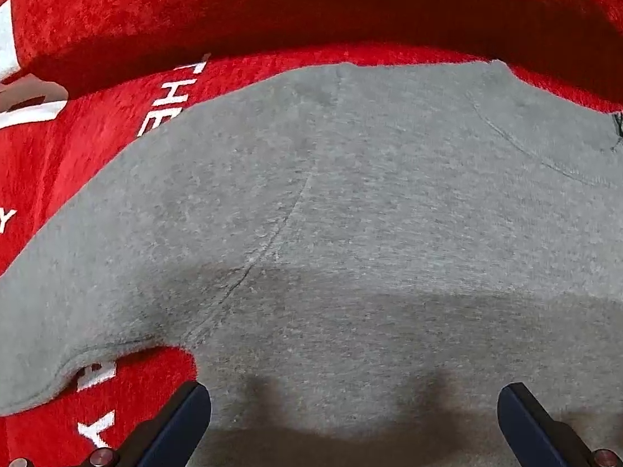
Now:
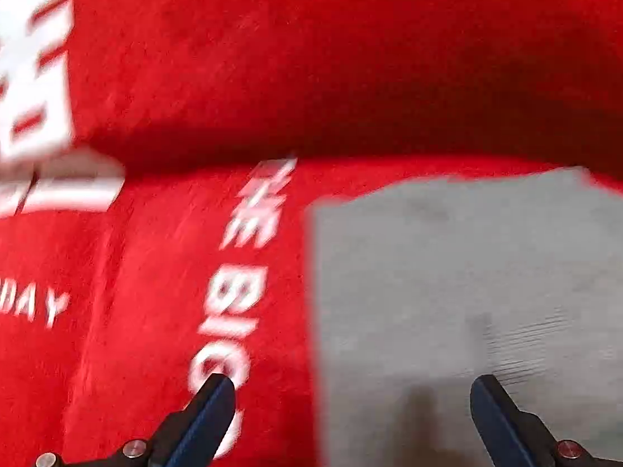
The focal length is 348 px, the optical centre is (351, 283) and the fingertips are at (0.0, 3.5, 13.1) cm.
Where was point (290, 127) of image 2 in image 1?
[196, 28]
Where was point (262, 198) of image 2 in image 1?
[172, 95]
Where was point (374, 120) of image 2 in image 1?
[276, 11]
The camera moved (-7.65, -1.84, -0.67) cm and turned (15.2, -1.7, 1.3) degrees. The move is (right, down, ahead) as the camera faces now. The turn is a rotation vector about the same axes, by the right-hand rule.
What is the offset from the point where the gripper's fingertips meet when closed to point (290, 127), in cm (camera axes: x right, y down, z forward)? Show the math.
Same point in image 1: (196, 28)
Lens distortion: too large to triangulate
Depth by eye ≈ 27.8 cm
Right of the camera ≈ -5.4 cm
Down from the camera ≈ -13.6 cm
Offset = (right, down, depth) − fingertips = (-5.4, -13.6, 27.8) − (0.0, 3.5, 13.1) = (-5.4, -17.1, 14.7) cm
Between the fingers? no
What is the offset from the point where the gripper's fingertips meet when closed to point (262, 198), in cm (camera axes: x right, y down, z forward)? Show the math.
Same point in image 1: (172, 95)
Lens distortion: too large to triangulate
Depth by eye ≈ 28.4 cm
Right of the camera ≈ -7.6 cm
Down from the camera ≈ -7.4 cm
Offset = (right, down, depth) − fingertips = (-7.6, -7.4, 28.4) − (0.0, 3.5, 13.1) = (-7.6, -10.9, 15.3) cm
Between the fingers? no
